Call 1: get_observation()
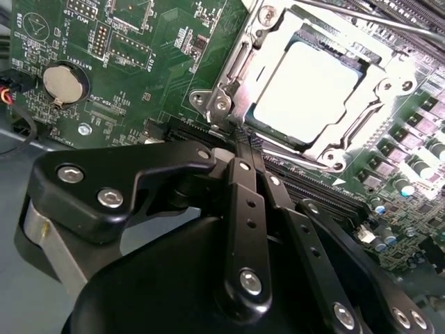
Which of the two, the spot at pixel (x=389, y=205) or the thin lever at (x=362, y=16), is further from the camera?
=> spot at pixel (x=389, y=205)
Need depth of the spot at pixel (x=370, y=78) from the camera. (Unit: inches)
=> 5.3
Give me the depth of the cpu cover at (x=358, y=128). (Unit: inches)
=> 5.9
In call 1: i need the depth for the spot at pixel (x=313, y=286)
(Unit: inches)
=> 2.7
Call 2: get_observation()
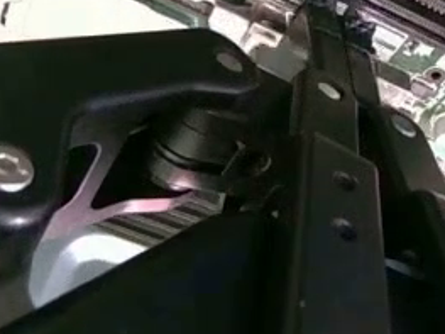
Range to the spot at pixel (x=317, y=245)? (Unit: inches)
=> 3.1
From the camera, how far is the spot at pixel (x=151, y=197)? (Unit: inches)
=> 4.4
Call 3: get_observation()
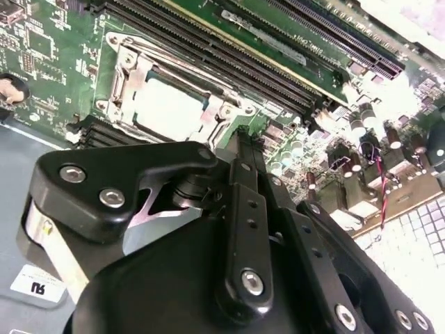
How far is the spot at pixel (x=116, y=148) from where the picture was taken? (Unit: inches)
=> 3.7
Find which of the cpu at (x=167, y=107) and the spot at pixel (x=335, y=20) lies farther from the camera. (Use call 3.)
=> cpu at (x=167, y=107)
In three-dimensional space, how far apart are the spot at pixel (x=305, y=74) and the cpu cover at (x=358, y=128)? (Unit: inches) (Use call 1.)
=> 1.8
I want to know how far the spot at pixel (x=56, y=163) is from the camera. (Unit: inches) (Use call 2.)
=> 3.1
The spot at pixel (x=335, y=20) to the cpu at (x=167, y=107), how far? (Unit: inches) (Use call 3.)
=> 4.3
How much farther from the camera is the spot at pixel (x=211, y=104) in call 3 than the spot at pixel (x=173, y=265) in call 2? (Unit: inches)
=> 4.0
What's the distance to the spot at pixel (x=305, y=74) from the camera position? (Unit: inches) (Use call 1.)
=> 5.2
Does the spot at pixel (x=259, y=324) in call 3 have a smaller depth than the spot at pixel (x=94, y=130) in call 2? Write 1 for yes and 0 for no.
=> 1
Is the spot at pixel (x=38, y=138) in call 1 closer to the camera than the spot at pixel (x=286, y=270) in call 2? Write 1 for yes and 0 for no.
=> 0
